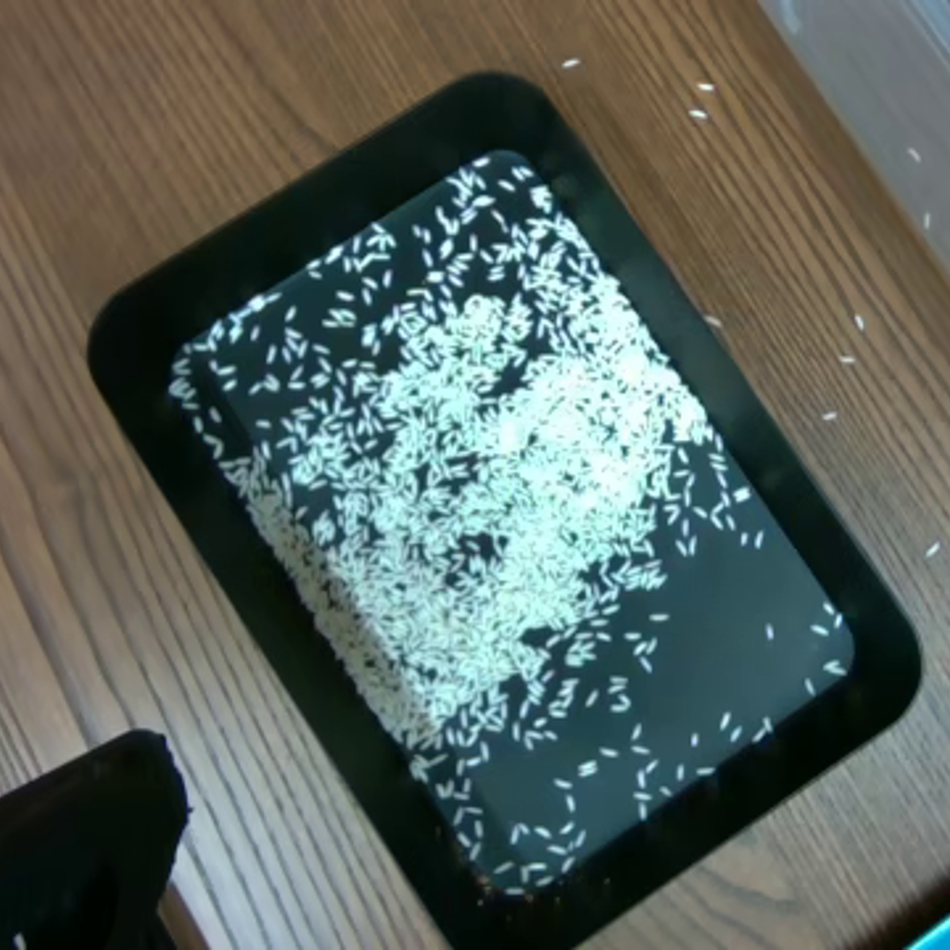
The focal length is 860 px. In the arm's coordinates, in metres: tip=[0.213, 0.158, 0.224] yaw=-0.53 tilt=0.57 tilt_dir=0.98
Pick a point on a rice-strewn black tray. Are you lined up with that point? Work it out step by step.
Rice-strewn black tray: at (552, 816)
Where the gripper would land: (562, 633)
Offset right in the picture ≈ -0.002 m
Offset up in the picture ≈ -0.067 m
Picture right, in the arm's axes = (cos(yaw), sin(yaw)) = (cos(-0.53), sin(-0.53)) = (0.863, -0.506)
Picture up, in the arm's axes = (-sin(yaw), cos(yaw)) = (0.506, 0.863)
Move = offset right * picture right + offset up * picture up = -0.002 * (0.863, -0.506) + (-0.067) * (0.506, 0.863) = (-0.036, -0.057) m
New position = tip + move = (0.213, 0.158) + (-0.036, -0.057) = (0.177, 0.101) m
Length of the move = sqrt((-0.036)^2 + (-0.057)^2) = 0.067 m
Lined up (within 0.02 m)? 0.067 >= 0.02, so no
